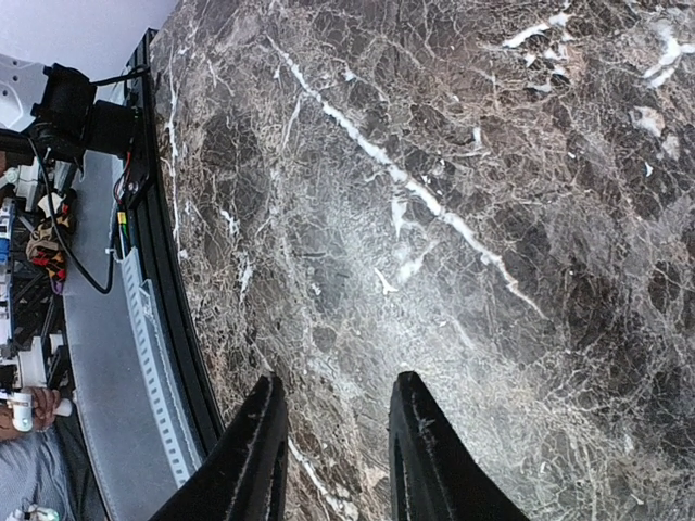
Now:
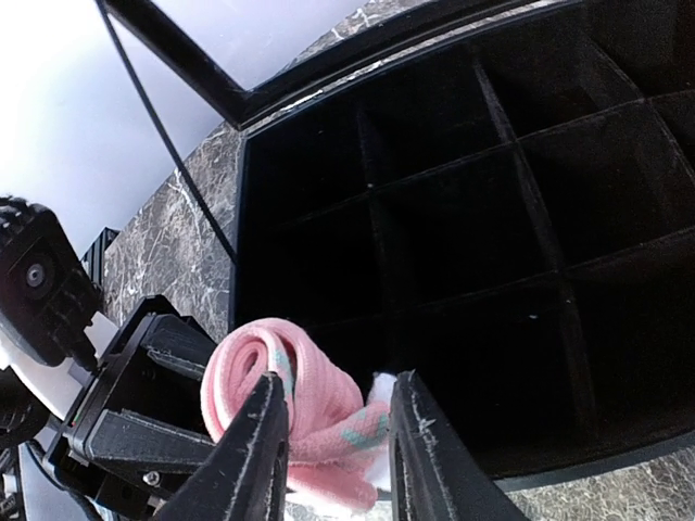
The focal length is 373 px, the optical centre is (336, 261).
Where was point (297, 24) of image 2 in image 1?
out of view
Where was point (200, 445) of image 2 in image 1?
moved
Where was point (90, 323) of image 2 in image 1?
moved
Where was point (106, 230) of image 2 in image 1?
[150, 30]
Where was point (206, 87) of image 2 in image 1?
out of view
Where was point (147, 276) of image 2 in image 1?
[201, 28]
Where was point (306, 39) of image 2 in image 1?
out of view
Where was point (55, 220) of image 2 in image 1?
moved
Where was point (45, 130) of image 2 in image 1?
out of view
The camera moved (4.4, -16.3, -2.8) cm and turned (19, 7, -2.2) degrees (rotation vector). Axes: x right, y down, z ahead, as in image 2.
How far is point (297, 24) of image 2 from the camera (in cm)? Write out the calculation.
Match in image 1: out of view, so can't triangulate
Depth by eye ≈ 39.1 cm
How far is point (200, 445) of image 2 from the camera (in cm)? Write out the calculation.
Match in image 1: it moved, so can't triangulate
Depth by eye ≈ 10.1 cm
